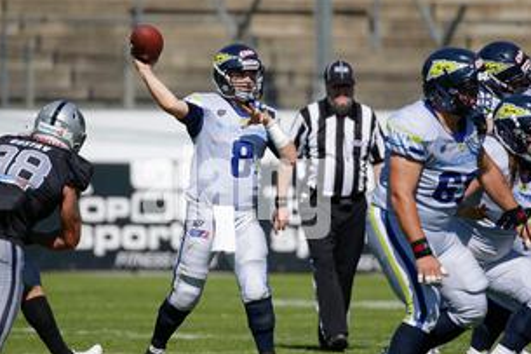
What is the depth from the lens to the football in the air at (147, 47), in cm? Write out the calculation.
Opposite edges: (147, 24), (147, 64)
Real size across the line of sight ≈ 22.7 cm
Apparent size = 64 - 24 = 40 px
Focal length ≈ 3460 px
Depth = focal length · real size / apparent size = 3460 · 22.7 / 40 = 1963.5 cm
